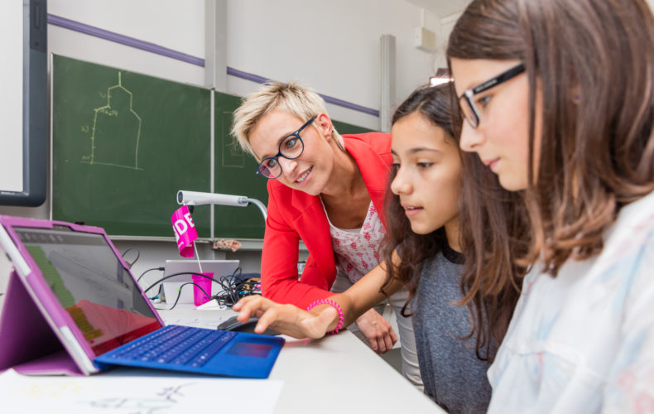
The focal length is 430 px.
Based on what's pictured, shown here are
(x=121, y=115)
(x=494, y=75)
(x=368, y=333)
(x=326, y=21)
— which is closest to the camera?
(x=494, y=75)

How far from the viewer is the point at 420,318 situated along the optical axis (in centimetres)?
101

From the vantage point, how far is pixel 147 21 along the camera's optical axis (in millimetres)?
2539

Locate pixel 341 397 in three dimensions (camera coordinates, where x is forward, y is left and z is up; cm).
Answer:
(52, -2, -23)

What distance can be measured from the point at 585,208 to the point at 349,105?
328 centimetres

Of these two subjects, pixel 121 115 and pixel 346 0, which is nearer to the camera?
pixel 121 115

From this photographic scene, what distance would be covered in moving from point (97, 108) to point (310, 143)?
1.50 m

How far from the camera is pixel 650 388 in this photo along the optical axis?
0.32 meters

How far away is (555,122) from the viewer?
0.48m

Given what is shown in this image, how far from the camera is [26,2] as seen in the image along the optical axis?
199 cm

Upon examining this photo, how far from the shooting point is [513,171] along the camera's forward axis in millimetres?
550

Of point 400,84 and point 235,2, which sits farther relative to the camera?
point 400,84

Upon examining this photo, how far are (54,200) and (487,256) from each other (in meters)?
2.13

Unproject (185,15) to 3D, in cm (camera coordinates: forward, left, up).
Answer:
(271, 90, 122)

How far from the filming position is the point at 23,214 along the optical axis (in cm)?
208

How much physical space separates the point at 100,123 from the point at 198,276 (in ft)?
3.86

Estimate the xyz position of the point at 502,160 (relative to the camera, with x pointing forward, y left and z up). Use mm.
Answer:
(558, -231, 61)

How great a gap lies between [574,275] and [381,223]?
35.6 inches

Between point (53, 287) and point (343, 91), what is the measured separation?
3258 millimetres

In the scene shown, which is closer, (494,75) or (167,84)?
(494,75)

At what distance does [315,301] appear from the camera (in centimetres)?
108

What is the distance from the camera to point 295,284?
131cm

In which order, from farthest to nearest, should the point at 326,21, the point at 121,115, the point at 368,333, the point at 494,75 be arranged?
the point at 326,21 → the point at 121,115 → the point at 368,333 → the point at 494,75
